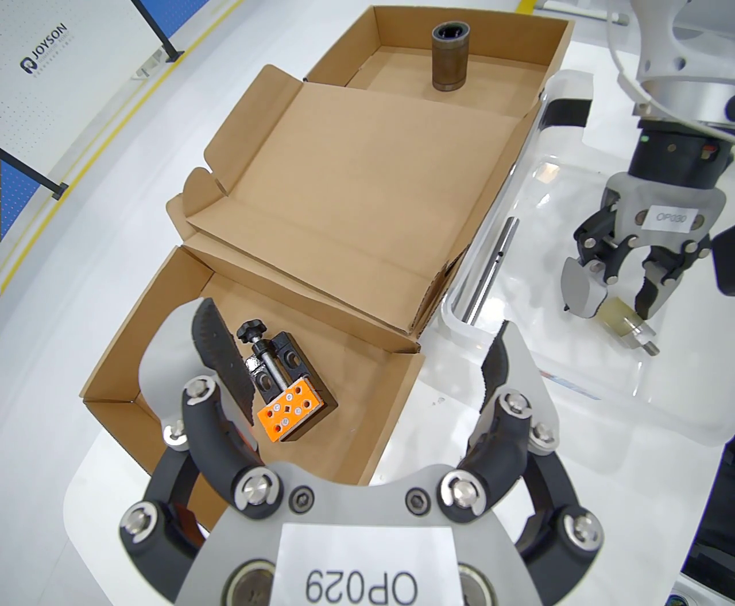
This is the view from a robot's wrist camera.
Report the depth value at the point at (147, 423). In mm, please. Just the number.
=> 317
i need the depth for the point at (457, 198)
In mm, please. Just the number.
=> 281
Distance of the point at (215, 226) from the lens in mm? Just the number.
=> 323
